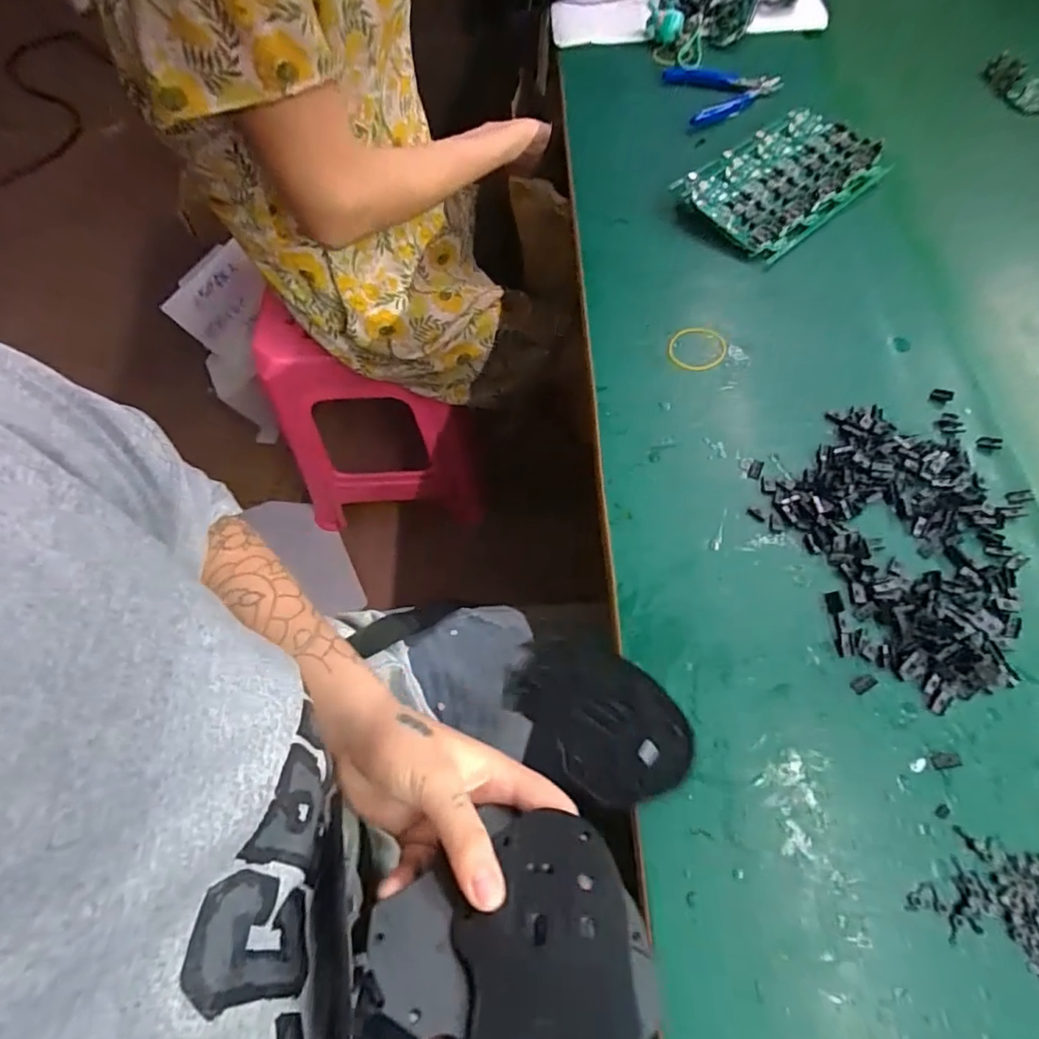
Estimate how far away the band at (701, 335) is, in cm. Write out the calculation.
Opposite edges: (665, 350), (728, 350)
Real size: about 5.2 cm
Size in pixels = 728 - 665 = 63 px
Focal length: about 560 px
Distance = focal length * real size / size in pixels = 560 * 5.2 / 63 = 46.2 cm
